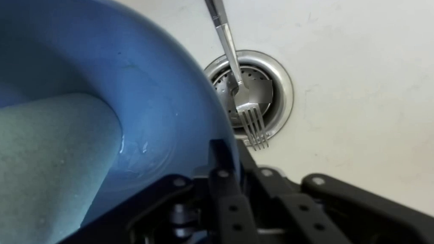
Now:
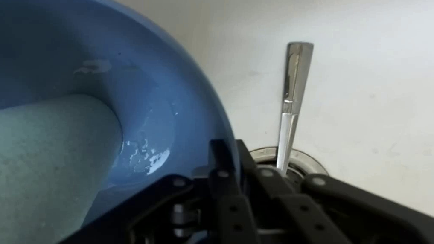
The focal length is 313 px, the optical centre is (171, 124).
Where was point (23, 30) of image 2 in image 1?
[15, 37]
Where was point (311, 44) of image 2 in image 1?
out of view
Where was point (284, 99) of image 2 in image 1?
[212, 16]
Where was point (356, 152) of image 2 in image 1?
[283, 32]
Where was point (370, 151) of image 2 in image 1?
[294, 26]
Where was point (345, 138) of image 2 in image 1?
[271, 25]
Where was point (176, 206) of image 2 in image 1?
on the gripper
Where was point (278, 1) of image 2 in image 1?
out of view
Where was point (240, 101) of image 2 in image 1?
[183, 32]
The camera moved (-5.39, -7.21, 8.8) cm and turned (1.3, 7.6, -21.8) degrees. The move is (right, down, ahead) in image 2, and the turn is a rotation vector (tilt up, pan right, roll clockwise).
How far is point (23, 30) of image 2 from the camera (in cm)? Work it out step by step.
Match in image 1: (15, 37)
Lens distortion: small
Corrected for the turn = (15, 37) rotated by (-1.3, -7.6, 21.8) degrees = (8, -24)
Disparity in y = -24 - 30 = -54 px
Pixels from centre = -24 - 124 = -148 px
Depth = (focal length * move down - pixels from centre * move ahead) / disparity = (313 * (-7.21) - (-148) * 8.8) / (-54) = (-2256.73 - (-1302.4)) / (-54) = -954.33 / (-54) = 17.7 cm
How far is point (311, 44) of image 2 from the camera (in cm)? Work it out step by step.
Match in image 1: out of view, so can't triangulate
Estimated depth ~ 24.1 cm
